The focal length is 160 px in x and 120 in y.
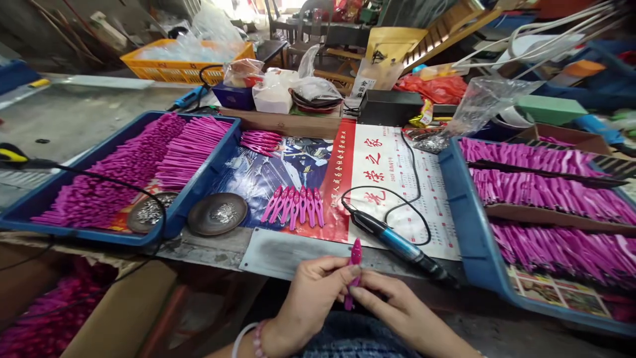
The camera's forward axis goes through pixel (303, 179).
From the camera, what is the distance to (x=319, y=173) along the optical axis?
41.7cm

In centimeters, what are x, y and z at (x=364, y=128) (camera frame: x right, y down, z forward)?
(20.7, -22.7, 52.9)

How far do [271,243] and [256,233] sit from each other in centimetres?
4.0

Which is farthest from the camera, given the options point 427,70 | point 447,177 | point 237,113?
point 427,70

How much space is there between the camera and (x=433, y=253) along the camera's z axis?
0.304 meters

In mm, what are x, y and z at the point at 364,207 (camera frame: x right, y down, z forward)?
(141, 86, 359)

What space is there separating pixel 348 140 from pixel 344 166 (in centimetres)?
13.7

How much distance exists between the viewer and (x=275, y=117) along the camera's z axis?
1.453 feet

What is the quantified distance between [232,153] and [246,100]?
0.186 metres

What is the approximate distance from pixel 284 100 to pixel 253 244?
43.4cm

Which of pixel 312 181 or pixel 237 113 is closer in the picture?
pixel 312 181

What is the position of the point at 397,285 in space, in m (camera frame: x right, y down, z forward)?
(0.120, 0.178, 0.199)

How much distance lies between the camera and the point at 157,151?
408mm

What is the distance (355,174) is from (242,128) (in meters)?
0.387

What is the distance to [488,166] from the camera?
0.328m

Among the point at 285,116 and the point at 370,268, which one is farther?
the point at 285,116

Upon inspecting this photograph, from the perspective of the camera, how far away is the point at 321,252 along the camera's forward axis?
29.7 centimetres

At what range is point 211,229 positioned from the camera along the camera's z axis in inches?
12.70

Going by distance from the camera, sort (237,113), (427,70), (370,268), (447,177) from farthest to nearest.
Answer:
(427,70)
(237,113)
(447,177)
(370,268)

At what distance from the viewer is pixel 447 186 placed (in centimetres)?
38.4

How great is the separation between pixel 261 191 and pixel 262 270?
20.5cm

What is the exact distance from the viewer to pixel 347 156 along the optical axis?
1.489 feet

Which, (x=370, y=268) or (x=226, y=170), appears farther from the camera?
(x=226, y=170)
